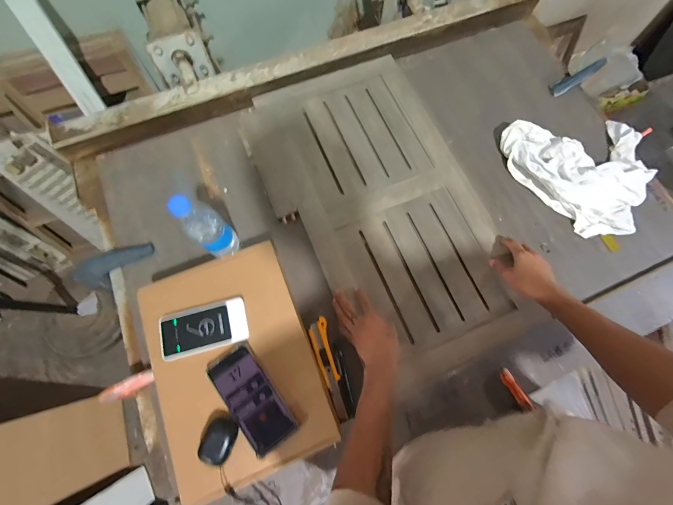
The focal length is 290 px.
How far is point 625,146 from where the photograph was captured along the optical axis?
0.669 metres

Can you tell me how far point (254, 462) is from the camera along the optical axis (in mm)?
441

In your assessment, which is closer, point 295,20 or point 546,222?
point 546,222

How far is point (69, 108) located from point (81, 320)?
86.2 centimetres

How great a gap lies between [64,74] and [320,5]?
0.842 meters

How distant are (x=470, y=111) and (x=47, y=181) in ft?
4.550

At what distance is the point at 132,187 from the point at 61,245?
1031 millimetres

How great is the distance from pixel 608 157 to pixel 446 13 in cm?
57.2

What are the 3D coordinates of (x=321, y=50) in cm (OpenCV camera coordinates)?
(-4.1, -54.6, 77.7)

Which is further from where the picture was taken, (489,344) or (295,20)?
(295,20)

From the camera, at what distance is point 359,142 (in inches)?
27.49

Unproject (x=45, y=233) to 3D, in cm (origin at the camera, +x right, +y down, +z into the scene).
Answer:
(-126.3, -8.3, 125.0)

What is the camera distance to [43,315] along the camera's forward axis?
1199 millimetres

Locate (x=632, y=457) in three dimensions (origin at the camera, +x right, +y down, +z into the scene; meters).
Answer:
(0.260, 0.180, 0.253)

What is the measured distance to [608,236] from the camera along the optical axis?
64.2 centimetres

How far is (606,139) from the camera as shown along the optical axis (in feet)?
2.345

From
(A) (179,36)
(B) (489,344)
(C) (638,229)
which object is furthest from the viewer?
(A) (179,36)

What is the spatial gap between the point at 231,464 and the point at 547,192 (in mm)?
825

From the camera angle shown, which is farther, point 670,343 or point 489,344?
point 670,343

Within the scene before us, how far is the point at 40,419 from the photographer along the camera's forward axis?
3.482ft

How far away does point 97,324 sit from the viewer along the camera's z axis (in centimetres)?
123.1

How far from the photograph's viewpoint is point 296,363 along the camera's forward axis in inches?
19.21

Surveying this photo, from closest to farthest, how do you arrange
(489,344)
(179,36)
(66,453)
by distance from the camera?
(489,344), (179,36), (66,453)
